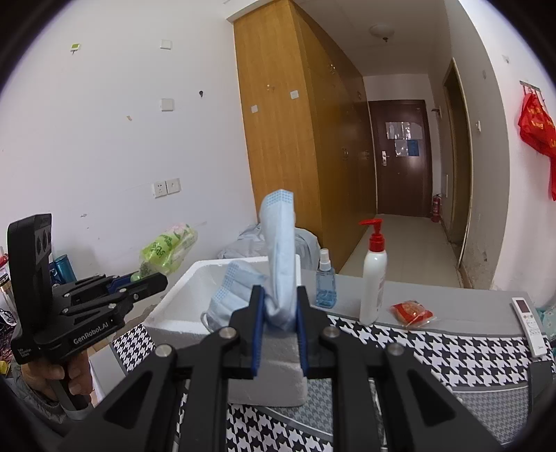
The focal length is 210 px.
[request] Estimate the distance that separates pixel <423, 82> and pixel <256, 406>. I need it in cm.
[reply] roughly 424.6 centimetres
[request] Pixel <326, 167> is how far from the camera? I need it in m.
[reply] 1.495 metres, roughly.
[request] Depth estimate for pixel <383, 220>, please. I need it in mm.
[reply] Estimated at 3217 millimetres.
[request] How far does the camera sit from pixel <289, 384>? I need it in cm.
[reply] Depth: 20.1 centimetres.
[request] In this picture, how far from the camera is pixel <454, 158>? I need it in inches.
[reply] Maybe 70.1 inches.
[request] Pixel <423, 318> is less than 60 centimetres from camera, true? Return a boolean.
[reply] True
